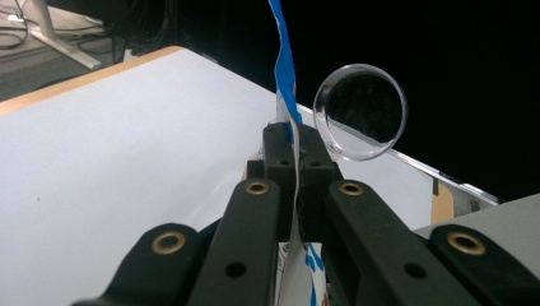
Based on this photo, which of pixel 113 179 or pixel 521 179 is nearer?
pixel 113 179

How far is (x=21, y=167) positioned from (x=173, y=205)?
6.15 inches

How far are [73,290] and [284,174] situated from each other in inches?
8.97

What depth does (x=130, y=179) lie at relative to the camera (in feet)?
0.983

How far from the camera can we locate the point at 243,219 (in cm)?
6.5

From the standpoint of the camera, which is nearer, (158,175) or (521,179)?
(158,175)

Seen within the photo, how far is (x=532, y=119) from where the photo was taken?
1.011 metres

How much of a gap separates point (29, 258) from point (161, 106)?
235 mm

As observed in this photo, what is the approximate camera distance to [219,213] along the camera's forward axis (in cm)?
29.8

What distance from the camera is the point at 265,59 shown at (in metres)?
1.305

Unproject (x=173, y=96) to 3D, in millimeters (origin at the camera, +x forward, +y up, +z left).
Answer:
(423, 87, 147)

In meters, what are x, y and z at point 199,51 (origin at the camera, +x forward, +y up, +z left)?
(1.509, 0.554, 0.386)

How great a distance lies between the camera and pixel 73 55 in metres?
1.526

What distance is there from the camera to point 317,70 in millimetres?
1163

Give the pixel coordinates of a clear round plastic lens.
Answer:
[361,110]

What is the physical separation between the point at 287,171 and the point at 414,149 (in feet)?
4.690

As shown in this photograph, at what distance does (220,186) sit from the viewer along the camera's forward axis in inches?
12.77

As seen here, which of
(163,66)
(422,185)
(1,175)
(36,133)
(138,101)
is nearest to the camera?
(1,175)
